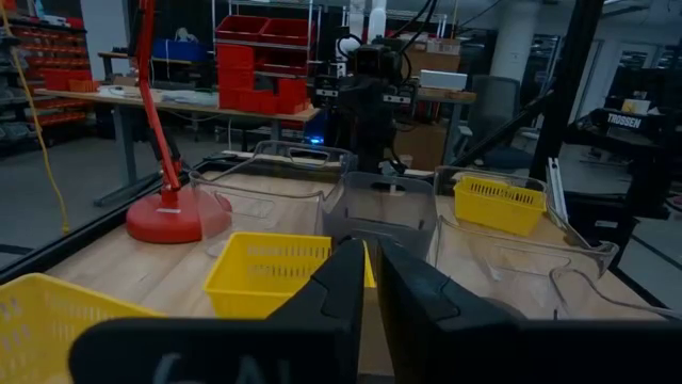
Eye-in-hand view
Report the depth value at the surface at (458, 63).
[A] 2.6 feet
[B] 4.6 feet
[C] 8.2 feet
C
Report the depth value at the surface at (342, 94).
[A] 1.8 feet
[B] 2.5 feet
A
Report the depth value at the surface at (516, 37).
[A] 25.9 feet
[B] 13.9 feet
B
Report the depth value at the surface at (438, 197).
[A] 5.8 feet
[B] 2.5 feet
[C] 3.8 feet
B
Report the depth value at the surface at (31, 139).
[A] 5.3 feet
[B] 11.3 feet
B
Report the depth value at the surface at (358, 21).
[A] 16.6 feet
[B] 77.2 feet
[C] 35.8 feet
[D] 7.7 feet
D
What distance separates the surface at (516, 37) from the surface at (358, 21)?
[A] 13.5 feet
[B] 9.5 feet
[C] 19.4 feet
B
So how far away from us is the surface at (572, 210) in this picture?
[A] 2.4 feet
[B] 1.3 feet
A
